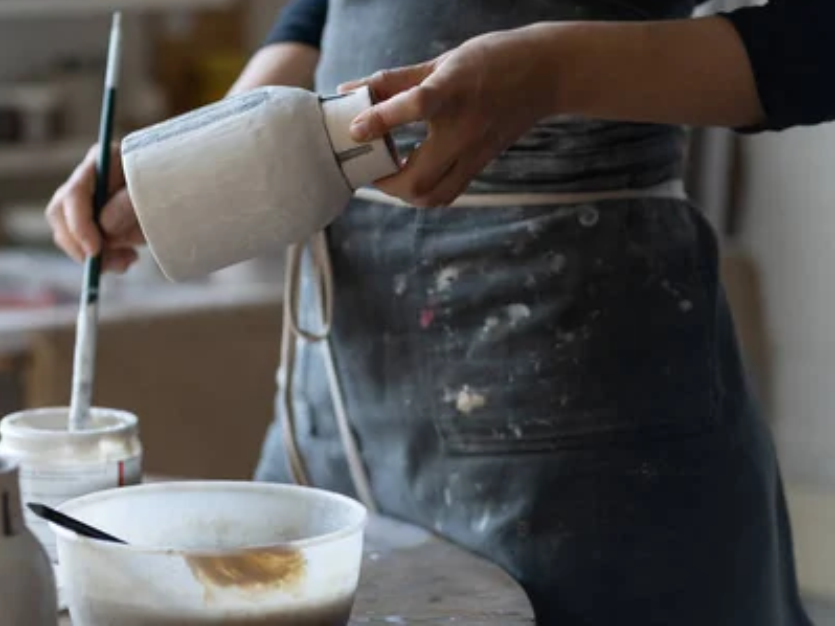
- the bottle located at (247, 176) width, estimated (metres): 0.08
- the jar of pigment located at (70, 459) physical width (metres): 0.07
- length estimate for the bottle located at (247, 176) (metres): 0.14
